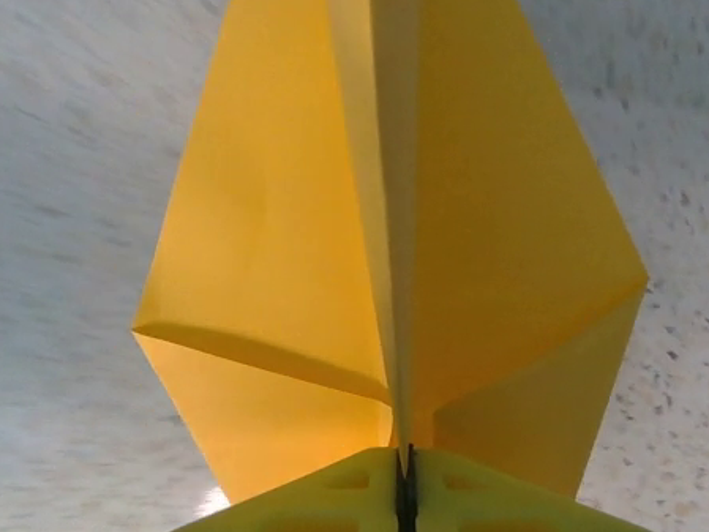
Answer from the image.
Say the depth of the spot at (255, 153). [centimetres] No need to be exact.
11

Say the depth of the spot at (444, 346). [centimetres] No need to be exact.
10

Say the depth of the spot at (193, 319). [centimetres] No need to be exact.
12

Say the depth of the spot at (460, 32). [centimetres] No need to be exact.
10

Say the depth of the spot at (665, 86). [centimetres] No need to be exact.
17

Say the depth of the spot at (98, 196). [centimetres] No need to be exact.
23

